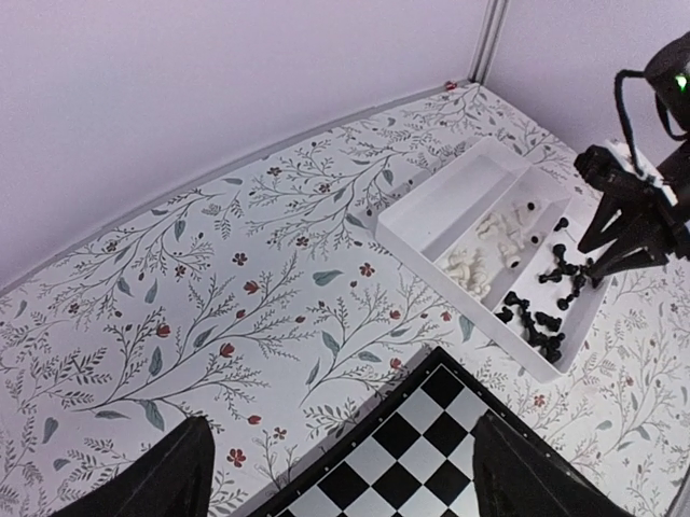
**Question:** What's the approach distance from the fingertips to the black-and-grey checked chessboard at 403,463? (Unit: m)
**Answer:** Roughly 0.108 m ahead of the tips.

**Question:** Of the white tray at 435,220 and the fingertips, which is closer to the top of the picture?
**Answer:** The white tray at 435,220 is nearer the top of the picture than the fingertips.

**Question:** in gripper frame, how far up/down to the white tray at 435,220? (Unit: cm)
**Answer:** Go 6.8 cm down.

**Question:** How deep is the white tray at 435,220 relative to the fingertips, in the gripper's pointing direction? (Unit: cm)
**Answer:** That'd be 36.0 cm.

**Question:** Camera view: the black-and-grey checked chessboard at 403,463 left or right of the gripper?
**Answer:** Right, judging by the image.

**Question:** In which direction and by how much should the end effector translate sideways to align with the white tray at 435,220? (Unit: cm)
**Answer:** Just about 11.4 cm to the right.

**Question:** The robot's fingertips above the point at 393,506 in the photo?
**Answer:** Yes.

